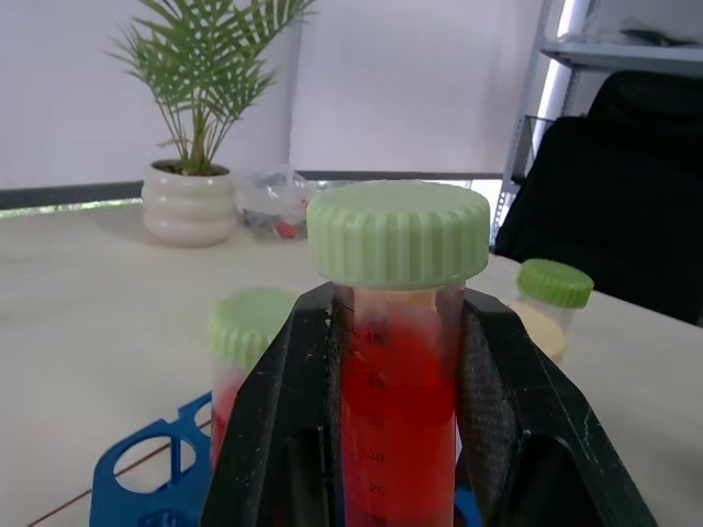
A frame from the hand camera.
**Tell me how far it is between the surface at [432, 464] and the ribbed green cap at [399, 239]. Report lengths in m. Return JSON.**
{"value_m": 0.049}

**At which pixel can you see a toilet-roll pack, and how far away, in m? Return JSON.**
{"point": null, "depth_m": null}

